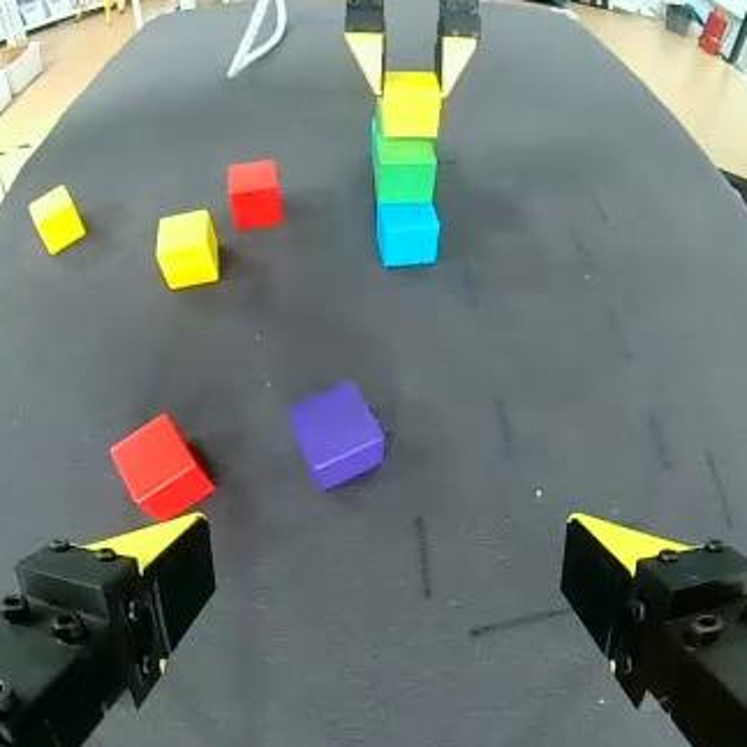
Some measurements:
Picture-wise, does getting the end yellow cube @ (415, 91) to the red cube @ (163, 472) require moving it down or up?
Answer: Down
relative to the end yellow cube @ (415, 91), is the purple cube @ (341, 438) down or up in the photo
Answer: Down
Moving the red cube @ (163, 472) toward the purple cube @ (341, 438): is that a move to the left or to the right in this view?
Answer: Right
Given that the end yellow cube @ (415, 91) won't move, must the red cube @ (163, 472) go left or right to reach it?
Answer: Right
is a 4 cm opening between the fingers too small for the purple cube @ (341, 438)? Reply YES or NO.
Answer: NO
